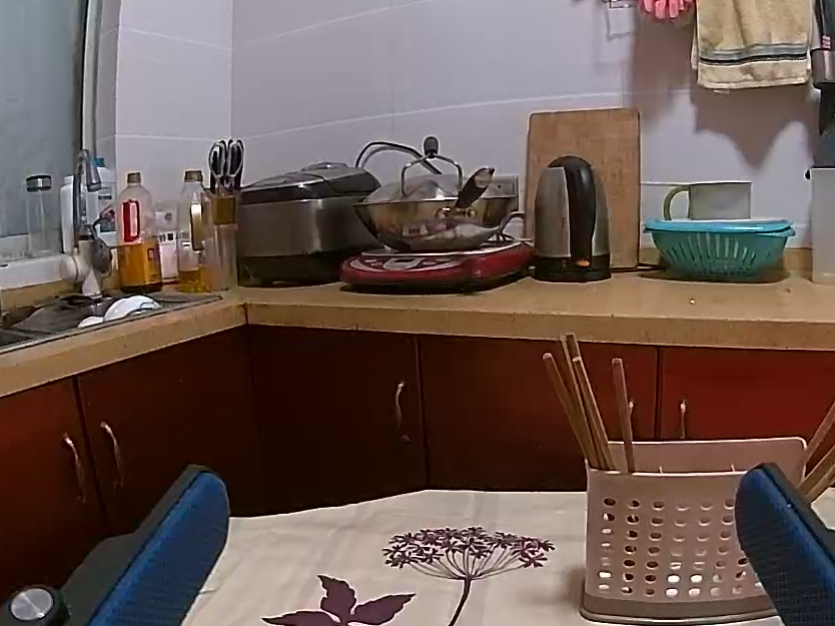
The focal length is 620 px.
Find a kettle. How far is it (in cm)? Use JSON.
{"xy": [571, 202], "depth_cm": 110.6}
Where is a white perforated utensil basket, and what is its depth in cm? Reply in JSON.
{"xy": [665, 560], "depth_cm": 44.4}
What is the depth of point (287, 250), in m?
1.207
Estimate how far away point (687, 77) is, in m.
1.253
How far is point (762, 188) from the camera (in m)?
1.231
